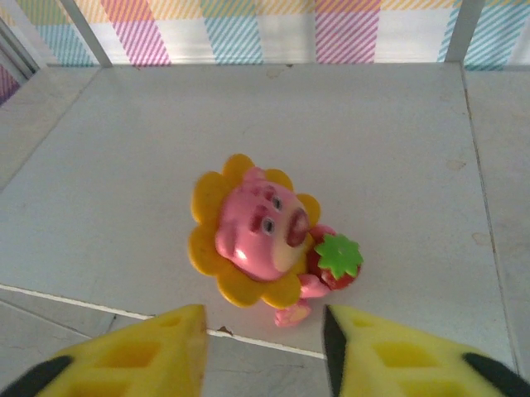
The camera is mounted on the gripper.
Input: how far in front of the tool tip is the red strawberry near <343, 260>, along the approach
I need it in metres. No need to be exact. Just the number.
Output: 0.03
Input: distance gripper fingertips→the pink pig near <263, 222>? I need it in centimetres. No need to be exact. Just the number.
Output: 3
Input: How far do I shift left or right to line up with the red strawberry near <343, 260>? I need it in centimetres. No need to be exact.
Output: right: 3
